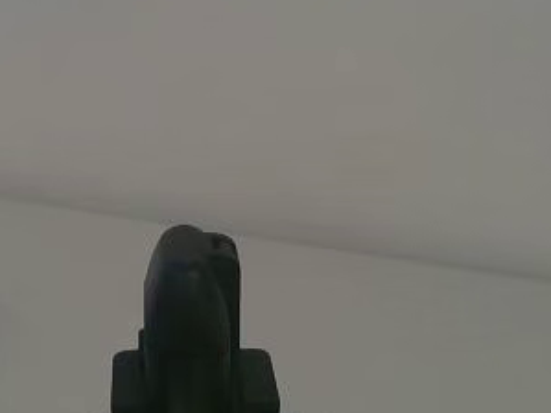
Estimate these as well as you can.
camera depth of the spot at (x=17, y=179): 64.2 centimetres.
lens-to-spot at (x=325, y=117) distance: 57.3 centimetres.
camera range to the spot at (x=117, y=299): 51.2 centimetres.
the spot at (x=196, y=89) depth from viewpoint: 57.9 centimetres.
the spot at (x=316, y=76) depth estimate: 56.0 centimetres.
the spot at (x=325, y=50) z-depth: 55.1 centimetres.
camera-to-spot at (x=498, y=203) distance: 58.1 centimetres.
